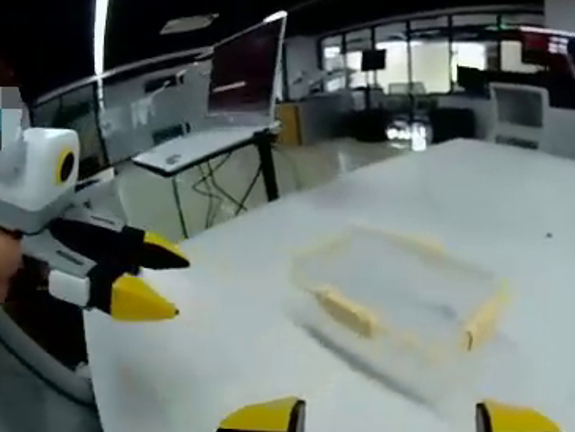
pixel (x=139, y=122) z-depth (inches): 212.5
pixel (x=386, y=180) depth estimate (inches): 27.6
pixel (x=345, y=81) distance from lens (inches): 209.3
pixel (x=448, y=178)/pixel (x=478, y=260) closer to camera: pixel (x=478, y=260)
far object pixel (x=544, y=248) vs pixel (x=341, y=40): pixel (x=341, y=40)
